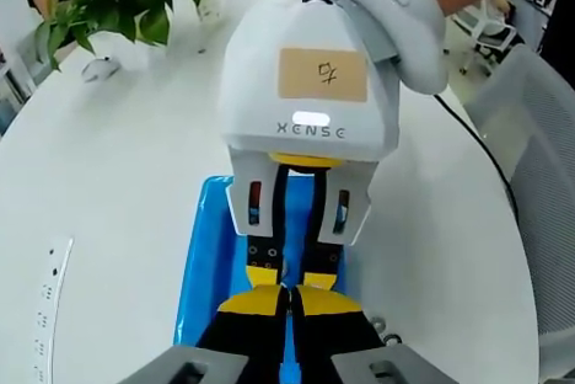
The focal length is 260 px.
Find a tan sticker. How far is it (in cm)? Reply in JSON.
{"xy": [313, 74], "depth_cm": 7.3}
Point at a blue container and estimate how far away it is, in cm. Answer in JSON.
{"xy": [215, 277], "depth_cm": 21.8}
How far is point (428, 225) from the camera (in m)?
0.245
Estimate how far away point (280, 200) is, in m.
0.159
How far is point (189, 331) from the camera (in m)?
0.160
